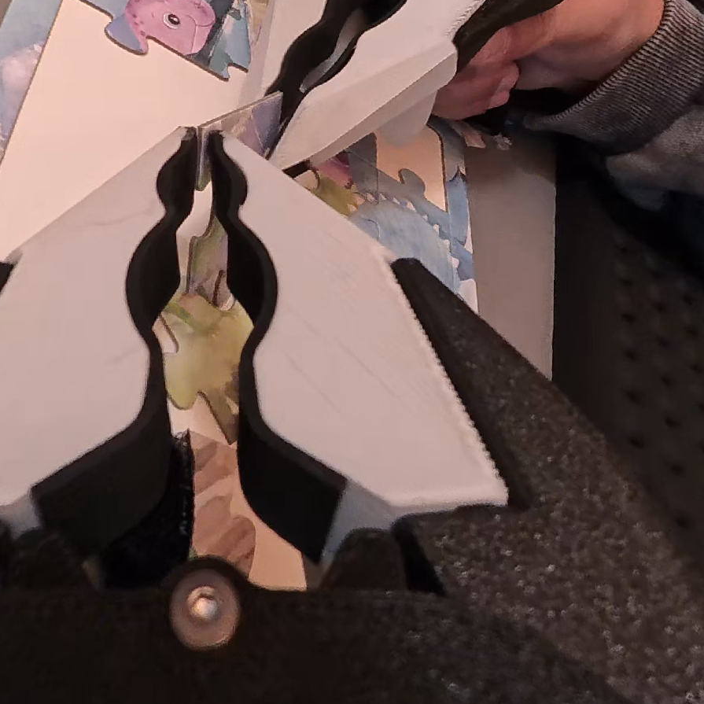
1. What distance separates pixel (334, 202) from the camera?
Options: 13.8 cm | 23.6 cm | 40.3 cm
23.6 cm
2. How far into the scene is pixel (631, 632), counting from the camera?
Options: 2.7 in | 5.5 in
2.7 in
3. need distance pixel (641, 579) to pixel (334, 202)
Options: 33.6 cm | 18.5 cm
18.5 cm
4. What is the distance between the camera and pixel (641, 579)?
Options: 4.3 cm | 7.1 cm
7.1 cm
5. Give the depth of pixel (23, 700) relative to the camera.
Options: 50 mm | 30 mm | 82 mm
50 mm
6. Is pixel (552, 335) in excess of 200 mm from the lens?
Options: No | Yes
Yes
